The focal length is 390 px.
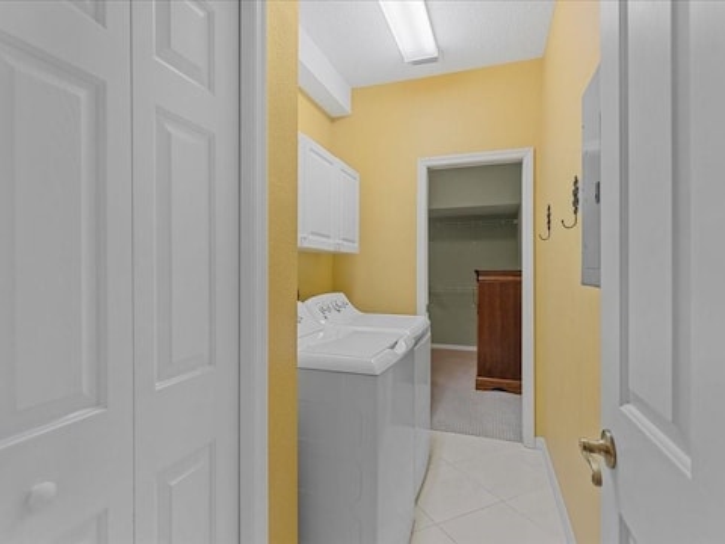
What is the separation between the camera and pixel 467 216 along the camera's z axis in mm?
6179

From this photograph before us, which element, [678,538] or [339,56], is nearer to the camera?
[678,538]

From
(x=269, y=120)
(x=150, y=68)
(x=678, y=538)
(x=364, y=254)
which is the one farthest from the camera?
(x=364, y=254)

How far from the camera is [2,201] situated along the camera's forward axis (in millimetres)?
581

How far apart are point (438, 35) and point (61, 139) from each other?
8.23 ft

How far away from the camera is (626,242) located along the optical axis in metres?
0.66

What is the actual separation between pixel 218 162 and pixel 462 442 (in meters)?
2.62

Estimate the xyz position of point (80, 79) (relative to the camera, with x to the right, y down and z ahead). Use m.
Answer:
(-0.50, -0.34, 0.70)

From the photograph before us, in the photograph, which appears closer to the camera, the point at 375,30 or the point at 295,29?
the point at 295,29

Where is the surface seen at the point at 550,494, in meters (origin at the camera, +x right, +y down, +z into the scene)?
(1.06, 1.25, 2.21)

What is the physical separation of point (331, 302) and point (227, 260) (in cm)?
174

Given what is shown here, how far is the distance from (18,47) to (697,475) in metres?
1.10

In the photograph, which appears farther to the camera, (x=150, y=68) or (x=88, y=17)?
(x=150, y=68)

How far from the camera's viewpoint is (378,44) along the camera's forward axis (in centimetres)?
263

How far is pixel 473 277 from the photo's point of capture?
6.41 metres

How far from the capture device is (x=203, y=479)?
39.5 inches

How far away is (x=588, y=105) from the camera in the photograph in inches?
54.1

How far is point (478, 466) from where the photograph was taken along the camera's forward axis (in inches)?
99.8

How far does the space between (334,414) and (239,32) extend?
1.33m

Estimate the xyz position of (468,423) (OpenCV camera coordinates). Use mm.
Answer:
(859, 1228, 3167)

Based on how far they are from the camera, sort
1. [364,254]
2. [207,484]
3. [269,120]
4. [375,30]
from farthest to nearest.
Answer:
1. [364,254]
2. [375,30]
3. [269,120]
4. [207,484]

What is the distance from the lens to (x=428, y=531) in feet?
6.31

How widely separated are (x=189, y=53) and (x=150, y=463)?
96cm
